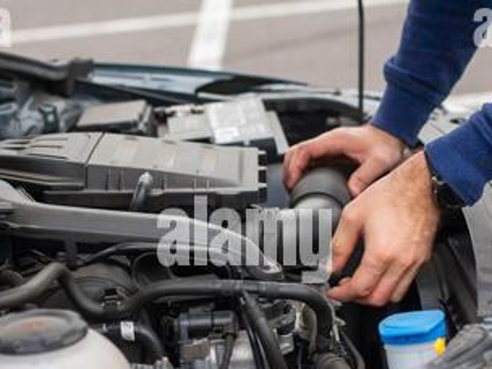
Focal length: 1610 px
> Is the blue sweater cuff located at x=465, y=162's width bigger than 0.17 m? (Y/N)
N
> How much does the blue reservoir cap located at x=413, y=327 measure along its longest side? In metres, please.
about 0.07 m
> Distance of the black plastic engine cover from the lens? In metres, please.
about 1.90 m
